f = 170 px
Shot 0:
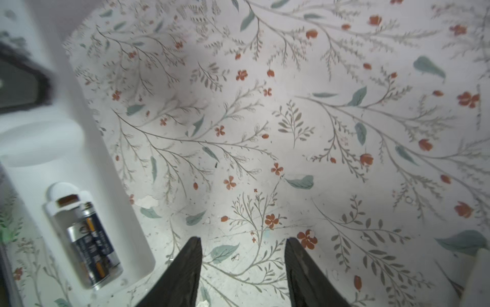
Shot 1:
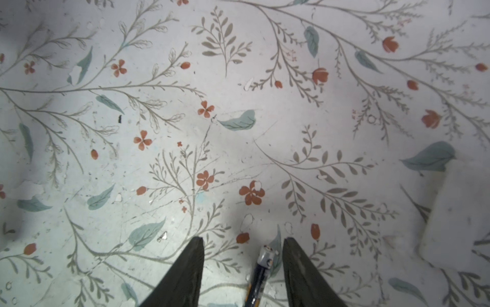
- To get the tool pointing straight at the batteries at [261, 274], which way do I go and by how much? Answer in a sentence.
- Shift 1.3 centimeters to the right and 3.3 centimeters down.
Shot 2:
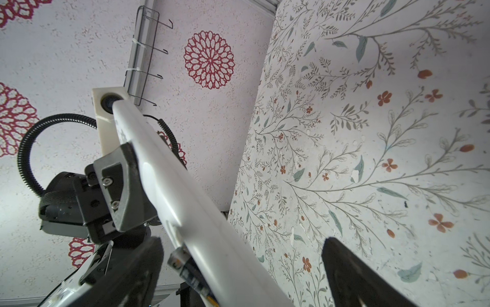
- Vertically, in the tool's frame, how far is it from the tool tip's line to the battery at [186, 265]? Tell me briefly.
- 0.2 centimeters down in the tool frame.
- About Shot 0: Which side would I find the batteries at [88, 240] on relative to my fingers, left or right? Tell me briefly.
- Left!
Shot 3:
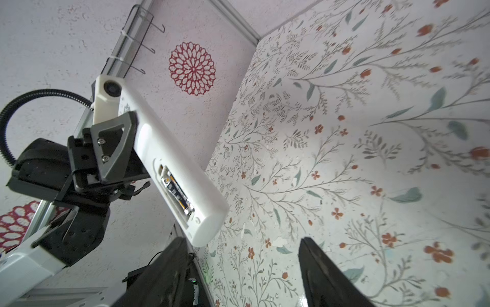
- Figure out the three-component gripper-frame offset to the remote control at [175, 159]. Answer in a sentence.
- Move 5.8 centimeters to the left, 1.2 centimeters up and 6.9 centimeters forward.
